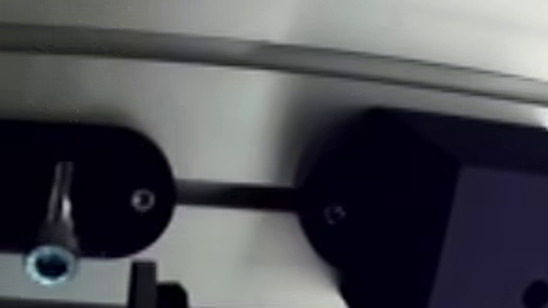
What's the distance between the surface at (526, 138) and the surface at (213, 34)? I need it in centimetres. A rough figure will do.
About 11 centimetres, straight-line.
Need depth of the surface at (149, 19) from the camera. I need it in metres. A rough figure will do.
About 0.23 metres.
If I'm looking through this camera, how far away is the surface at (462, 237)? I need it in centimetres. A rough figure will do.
The depth is 19 centimetres.
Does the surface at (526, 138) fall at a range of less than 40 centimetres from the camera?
yes
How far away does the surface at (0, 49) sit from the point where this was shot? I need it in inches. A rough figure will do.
The surface at (0, 49) sits about 9 inches away.
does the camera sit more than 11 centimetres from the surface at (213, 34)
yes
